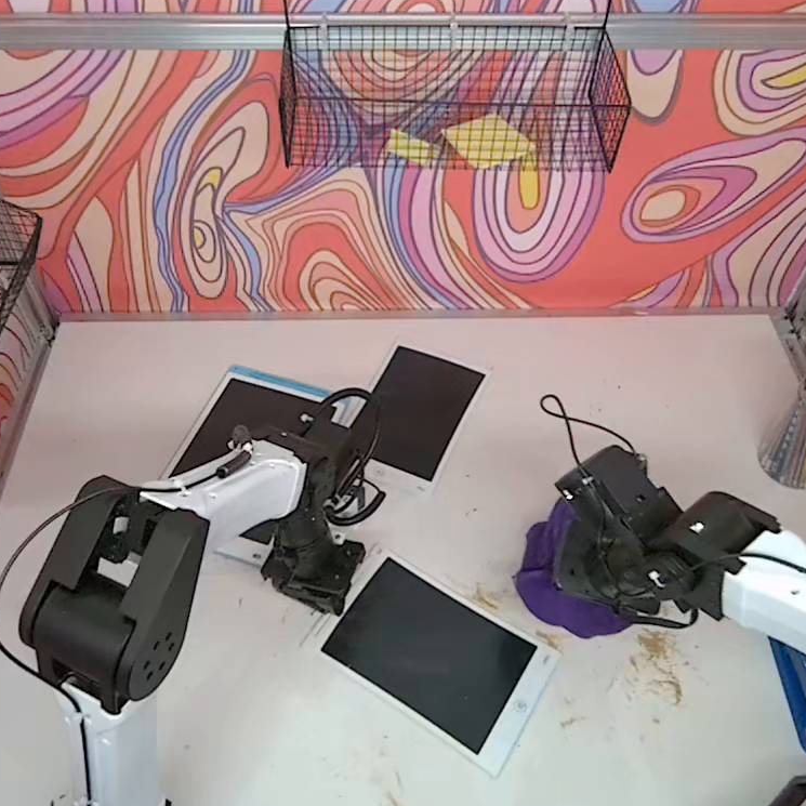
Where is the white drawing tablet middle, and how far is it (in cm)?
(420, 400), 113.4 cm
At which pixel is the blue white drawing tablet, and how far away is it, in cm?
(268, 404), 112.7 cm
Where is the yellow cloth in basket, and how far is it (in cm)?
(488, 142), 92.6 cm
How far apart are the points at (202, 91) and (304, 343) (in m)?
0.415
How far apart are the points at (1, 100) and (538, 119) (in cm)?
67.7
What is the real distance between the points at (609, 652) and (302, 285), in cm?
68.5
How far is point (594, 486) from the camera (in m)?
0.636
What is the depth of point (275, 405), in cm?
112.7
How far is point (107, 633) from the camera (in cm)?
50.8
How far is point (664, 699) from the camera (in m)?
0.862
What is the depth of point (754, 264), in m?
1.209
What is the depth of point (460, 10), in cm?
92.3
